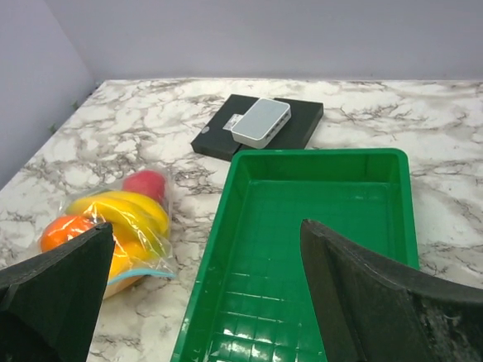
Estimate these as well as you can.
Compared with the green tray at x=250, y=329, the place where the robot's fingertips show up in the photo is higher.
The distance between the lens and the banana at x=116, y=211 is 43.8 cm.
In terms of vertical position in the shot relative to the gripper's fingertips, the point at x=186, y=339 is further down.
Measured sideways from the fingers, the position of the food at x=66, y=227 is 19.9 cm left.
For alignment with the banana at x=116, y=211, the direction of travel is left.
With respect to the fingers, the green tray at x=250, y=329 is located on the right.
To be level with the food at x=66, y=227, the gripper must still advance 15.5 cm.
